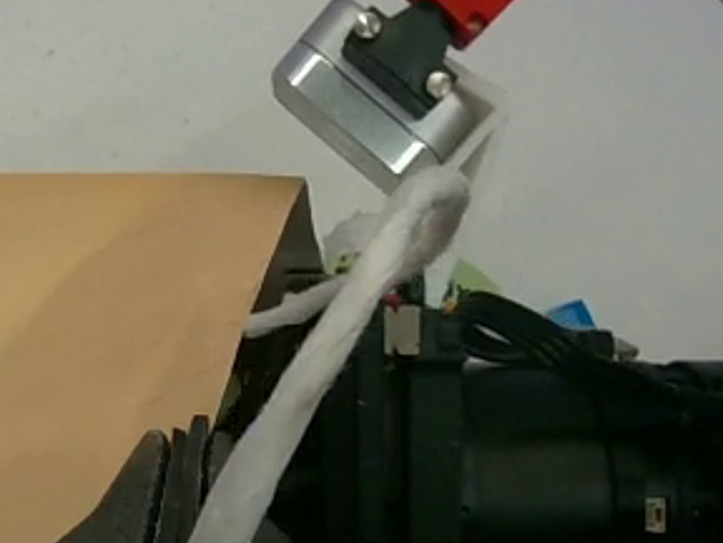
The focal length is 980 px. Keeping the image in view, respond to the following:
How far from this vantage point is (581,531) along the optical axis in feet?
0.662

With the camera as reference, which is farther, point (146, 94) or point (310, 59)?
point (146, 94)

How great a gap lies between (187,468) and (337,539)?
0.246 feet

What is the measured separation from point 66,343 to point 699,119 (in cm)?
55.6

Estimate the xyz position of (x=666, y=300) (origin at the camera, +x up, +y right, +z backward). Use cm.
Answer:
(-1.7, 17.0, -57.8)

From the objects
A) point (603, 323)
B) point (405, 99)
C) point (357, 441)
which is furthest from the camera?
point (603, 323)

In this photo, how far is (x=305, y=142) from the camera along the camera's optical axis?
1.710ft

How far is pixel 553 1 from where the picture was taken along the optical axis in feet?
2.154

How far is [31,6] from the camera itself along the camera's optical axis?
0.488 meters

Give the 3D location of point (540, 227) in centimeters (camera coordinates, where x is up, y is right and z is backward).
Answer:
(2.3, 9.8, -56.3)

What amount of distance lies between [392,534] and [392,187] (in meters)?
0.074

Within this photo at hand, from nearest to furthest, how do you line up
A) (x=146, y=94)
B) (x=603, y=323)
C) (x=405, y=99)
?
(x=405, y=99) < (x=146, y=94) < (x=603, y=323)

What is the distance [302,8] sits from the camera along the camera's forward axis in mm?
564

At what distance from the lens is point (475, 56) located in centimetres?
60.4

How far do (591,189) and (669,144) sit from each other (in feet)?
0.261

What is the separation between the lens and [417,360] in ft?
0.620

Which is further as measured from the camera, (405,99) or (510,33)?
(510,33)

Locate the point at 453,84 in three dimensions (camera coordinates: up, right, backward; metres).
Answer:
(0.038, 0.018, -0.210)

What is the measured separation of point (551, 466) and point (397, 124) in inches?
3.05

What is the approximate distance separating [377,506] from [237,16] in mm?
406

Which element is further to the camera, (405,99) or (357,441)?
(405,99)

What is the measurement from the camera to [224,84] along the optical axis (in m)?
0.517

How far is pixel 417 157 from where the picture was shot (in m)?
0.211
